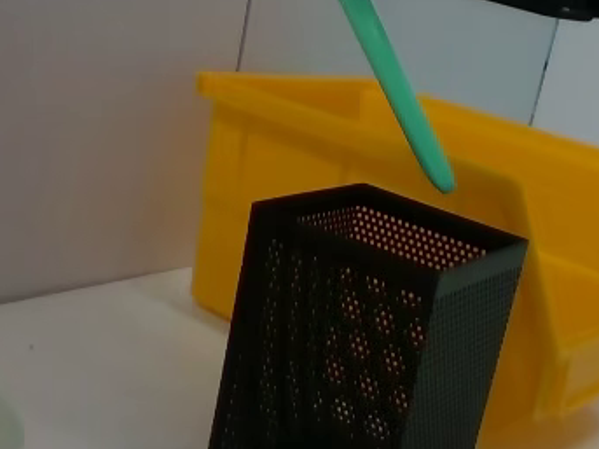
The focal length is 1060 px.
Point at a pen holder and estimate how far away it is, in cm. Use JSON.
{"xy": [372, 299], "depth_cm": 32.6}
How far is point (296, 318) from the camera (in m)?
0.34
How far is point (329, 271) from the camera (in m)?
0.33
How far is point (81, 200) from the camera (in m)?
0.52
